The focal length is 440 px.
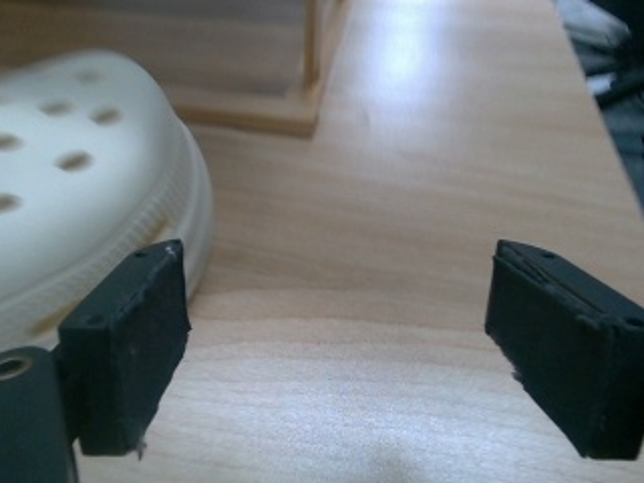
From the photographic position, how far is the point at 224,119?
244 mm

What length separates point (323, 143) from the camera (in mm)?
243

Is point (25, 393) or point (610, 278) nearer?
point (25, 393)

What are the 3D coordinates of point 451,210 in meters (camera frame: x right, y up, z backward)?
(0.063, 0.015, -0.217)

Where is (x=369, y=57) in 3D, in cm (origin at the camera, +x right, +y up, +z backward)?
(3.2, 12.8, -30.4)

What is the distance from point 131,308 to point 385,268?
136 mm

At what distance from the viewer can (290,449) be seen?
14.2 cm

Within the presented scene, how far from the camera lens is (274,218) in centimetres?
20.6

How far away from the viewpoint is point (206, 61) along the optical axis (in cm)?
28.3

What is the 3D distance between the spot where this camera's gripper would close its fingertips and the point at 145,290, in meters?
0.051

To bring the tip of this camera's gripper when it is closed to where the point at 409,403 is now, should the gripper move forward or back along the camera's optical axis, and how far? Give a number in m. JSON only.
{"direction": "forward", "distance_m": 0.042}

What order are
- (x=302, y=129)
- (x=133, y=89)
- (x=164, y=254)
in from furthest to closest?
1. (x=302, y=129)
2. (x=133, y=89)
3. (x=164, y=254)

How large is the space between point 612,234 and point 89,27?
358 millimetres

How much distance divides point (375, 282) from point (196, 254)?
75 millimetres

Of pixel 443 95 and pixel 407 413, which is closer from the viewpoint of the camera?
pixel 407 413

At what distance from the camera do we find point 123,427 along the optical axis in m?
0.067

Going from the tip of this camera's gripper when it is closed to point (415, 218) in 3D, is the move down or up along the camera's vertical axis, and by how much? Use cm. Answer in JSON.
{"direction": "up", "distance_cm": 2.0}

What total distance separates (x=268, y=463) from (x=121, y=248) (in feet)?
0.275

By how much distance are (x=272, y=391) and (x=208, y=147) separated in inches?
5.47

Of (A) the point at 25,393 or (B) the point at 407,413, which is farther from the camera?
(B) the point at 407,413

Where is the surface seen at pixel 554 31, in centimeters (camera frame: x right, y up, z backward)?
(17.6, 16.0, -34.0)

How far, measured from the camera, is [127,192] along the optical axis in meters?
0.134

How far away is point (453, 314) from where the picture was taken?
17.9 centimetres

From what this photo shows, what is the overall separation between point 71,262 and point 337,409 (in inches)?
3.88

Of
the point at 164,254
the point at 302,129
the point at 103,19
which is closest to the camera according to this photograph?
the point at 164,254

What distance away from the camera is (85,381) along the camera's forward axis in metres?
0.065

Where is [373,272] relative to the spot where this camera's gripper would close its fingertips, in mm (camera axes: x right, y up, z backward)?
(19, -5, -77)
